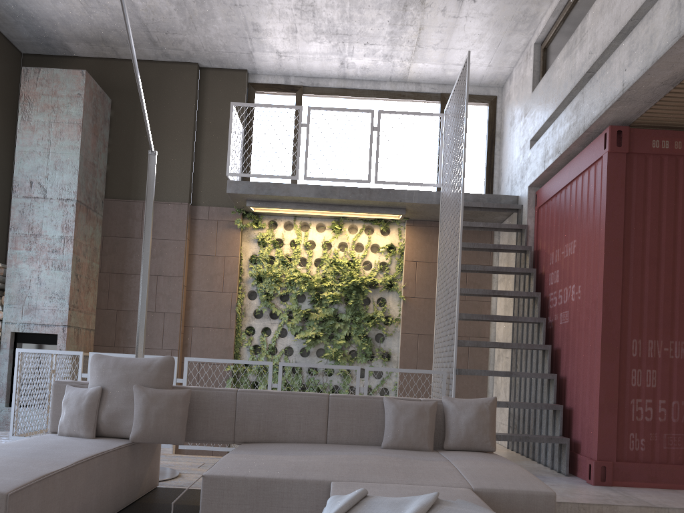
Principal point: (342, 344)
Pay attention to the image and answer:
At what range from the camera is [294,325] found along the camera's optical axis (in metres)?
8.14

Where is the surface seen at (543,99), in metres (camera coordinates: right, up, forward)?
(2.26, 2.75, 6.58)

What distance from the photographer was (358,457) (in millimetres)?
3314

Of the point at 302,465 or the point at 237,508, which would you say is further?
the point at 302,465

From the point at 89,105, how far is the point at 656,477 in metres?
7.65

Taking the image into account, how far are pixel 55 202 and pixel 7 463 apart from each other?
546cm

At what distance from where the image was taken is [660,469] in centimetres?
496

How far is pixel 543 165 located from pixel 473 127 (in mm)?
2282

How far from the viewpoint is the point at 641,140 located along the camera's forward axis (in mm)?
5076

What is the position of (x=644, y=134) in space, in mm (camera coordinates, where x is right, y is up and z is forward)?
(2626, 1822, 5078)

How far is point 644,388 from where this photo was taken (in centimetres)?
501

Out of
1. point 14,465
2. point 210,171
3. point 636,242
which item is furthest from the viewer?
point 210,171

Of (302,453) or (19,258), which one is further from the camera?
(19,258)

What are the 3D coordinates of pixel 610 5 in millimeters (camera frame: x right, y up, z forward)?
(2264, 2862, 4944)

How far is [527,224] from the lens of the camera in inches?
274

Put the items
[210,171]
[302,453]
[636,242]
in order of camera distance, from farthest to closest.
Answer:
[210,171] → [636,242] → [302,453]

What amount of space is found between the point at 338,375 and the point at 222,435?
4.36m

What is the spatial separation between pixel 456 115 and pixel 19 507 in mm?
5769

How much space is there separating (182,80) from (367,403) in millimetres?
6332

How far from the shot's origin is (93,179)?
25.2ft

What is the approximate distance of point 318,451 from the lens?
352 cm

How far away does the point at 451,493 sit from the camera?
260 centimetres

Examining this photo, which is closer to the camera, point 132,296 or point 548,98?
point 548,98
